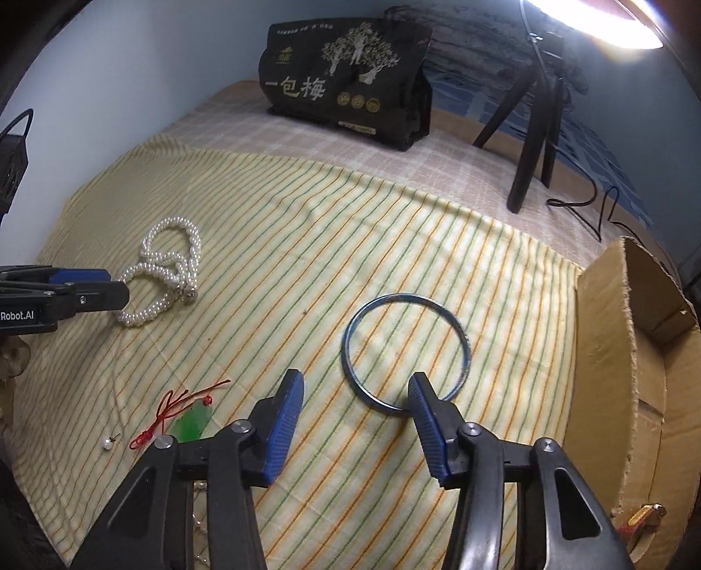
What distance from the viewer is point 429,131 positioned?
0.936 feet

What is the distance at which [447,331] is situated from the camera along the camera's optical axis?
0.147 meters

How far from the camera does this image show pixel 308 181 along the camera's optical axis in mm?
210

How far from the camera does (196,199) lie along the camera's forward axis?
20.1cm

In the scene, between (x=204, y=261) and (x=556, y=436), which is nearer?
(x=556, y=436)

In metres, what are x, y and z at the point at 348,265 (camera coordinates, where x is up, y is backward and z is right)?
(0.024, -0.167, -0.003)

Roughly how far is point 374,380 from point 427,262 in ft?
0.275

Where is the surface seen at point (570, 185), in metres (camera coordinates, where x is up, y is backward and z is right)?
(0.170, -0.261, 0.309)

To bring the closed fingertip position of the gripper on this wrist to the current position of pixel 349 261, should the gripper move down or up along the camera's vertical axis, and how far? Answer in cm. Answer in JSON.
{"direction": "up", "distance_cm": 6.3}

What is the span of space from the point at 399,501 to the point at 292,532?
54 mm

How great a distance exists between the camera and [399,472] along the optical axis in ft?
0.358

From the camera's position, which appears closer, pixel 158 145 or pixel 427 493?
pixel 427 493

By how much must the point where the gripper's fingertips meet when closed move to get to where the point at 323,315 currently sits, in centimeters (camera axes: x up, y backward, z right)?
(3.1, -2.1, -1.7)

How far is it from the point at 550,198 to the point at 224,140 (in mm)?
398

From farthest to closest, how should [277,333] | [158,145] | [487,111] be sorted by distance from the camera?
[487,111]
[158,145]
[277,333]

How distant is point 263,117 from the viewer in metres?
0.294

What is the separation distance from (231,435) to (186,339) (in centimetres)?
9.6

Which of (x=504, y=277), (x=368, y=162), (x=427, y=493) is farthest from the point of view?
(x=368, y=162)

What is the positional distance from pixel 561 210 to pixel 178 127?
1.870 feet

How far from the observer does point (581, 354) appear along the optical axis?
0.126 meters

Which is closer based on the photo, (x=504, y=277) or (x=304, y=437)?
(x=304, y=437)

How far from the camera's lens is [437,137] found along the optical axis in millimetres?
278

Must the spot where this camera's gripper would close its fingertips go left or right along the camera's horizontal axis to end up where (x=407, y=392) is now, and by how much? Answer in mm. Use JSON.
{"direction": "right", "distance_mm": 25}

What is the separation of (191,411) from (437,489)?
0.435 feet

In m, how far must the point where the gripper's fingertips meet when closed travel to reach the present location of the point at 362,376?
0.005

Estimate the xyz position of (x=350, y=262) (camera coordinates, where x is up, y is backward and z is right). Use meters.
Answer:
(0.026, -0.168, -0.002)

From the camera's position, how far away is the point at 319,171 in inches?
8.56
